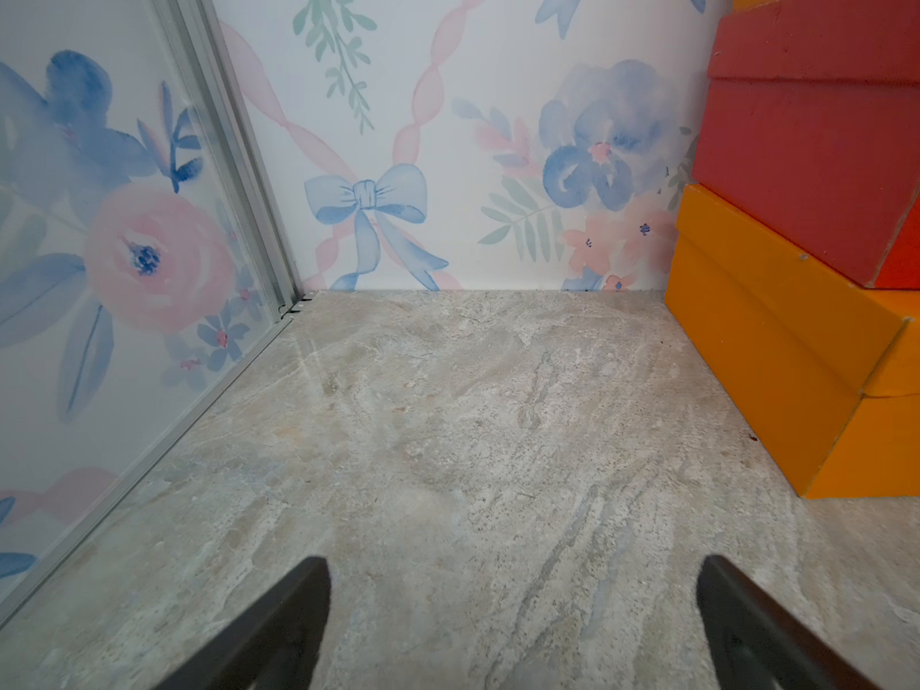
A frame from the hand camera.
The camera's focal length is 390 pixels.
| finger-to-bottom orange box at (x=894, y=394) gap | 20.5 centimetres |
